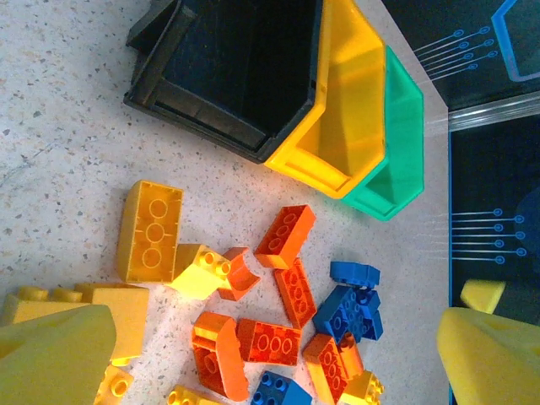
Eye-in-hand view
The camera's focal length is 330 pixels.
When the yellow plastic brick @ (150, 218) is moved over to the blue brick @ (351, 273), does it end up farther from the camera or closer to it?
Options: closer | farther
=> farther
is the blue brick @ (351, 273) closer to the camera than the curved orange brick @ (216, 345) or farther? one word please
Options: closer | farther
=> farther
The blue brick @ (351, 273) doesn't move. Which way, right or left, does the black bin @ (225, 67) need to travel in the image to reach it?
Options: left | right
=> right
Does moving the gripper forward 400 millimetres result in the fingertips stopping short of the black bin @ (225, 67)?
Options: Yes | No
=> No
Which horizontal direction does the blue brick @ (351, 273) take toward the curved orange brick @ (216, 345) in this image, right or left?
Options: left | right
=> left
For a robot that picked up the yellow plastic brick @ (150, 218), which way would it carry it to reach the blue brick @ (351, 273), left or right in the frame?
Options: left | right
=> right
